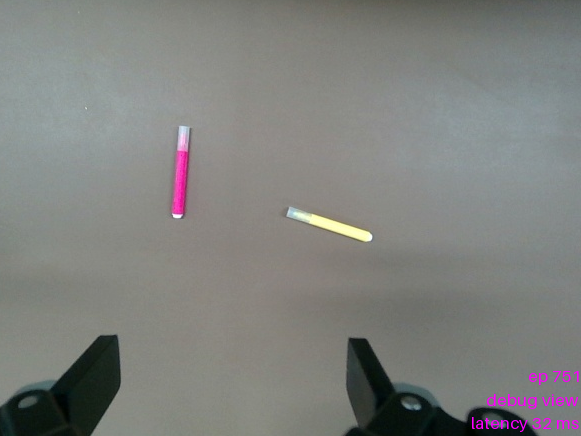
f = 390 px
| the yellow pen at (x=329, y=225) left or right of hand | right |
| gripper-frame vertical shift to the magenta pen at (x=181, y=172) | 62 mm up |
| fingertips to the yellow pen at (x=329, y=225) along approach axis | 413 mm |
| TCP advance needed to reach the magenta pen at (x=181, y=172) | 405 mm |
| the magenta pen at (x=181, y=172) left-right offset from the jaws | 104 mm left |
